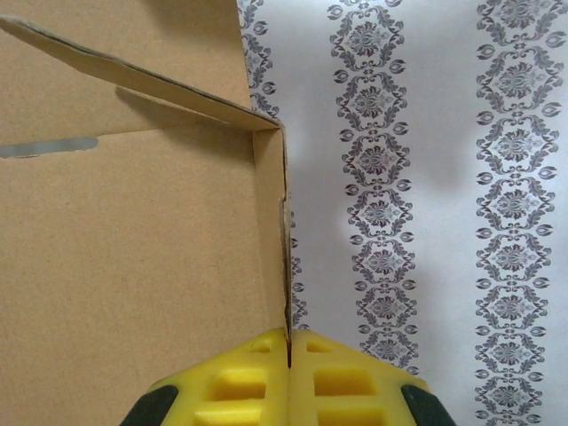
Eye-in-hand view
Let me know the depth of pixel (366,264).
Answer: It's 40.8cm away.
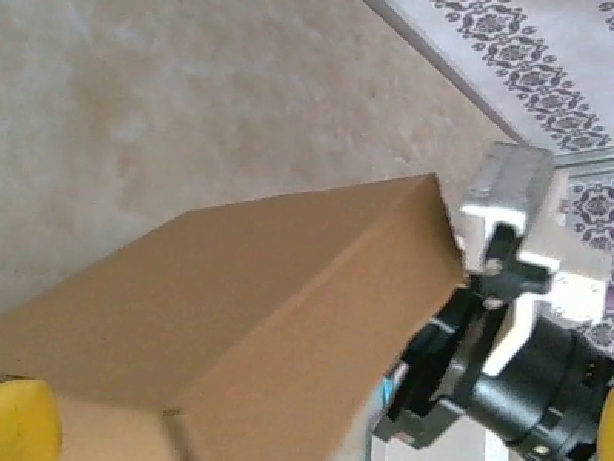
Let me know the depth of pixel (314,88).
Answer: It's 48.8cm away.
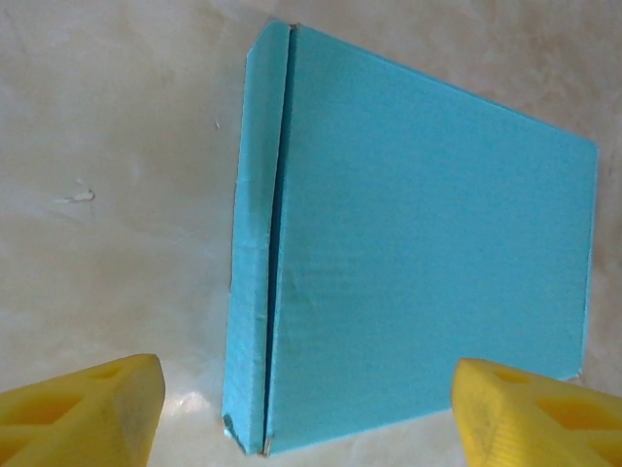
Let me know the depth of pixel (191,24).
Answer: It's 12.5cm away.
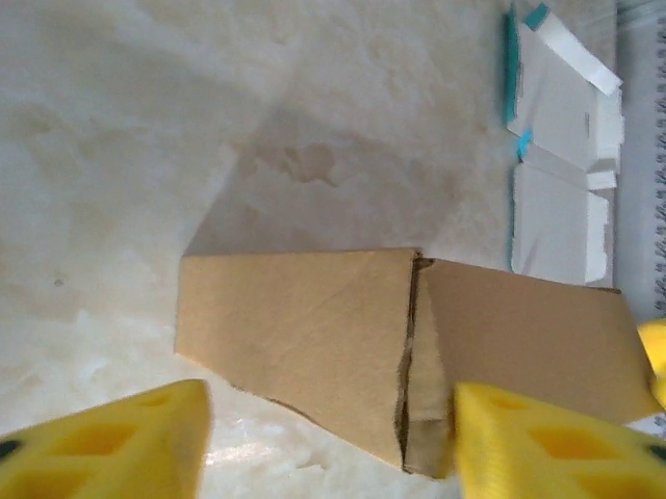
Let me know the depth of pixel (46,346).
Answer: It's 17.3cm away.
